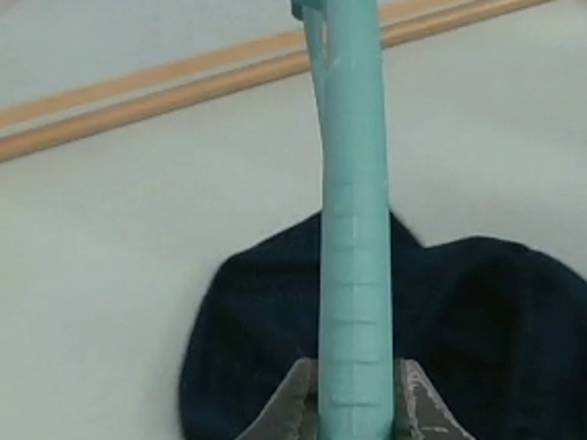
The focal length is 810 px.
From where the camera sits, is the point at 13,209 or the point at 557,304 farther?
the point at 13,209

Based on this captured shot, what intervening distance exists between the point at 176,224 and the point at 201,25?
246 millimetres

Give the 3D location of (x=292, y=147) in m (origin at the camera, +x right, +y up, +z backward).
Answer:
(0.000, 0.058, -0.663)

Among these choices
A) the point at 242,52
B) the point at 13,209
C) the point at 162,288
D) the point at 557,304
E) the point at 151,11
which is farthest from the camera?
the point at 151,11

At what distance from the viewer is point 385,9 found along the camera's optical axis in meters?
0.720

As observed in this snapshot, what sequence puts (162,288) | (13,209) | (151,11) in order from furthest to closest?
(151,11) > (13,209) > (162,288)

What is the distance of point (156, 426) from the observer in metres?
0.510

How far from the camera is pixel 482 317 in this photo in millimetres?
462

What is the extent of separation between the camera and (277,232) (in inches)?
23.49

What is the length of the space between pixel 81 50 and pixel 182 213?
0.236 metres

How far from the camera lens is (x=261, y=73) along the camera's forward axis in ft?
2.333

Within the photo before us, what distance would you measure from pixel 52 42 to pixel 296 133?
0.269m

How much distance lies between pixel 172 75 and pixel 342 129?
56.8 cm

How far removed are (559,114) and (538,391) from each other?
287 mm

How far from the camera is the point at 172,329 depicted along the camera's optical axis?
21.94 inches

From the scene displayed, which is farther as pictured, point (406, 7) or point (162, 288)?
point (406, 7)

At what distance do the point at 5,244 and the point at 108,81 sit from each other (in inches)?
6.16

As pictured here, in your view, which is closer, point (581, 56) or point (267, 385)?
point (267, 385)

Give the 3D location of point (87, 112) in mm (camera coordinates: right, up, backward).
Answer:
(-168, 87, -690)

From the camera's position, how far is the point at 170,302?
0.572 meters

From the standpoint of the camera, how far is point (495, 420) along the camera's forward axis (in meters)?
0.439

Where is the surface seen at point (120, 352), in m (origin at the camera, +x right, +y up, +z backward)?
(-0.115, -0.090, -0.550)

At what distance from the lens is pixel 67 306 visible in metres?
0.580
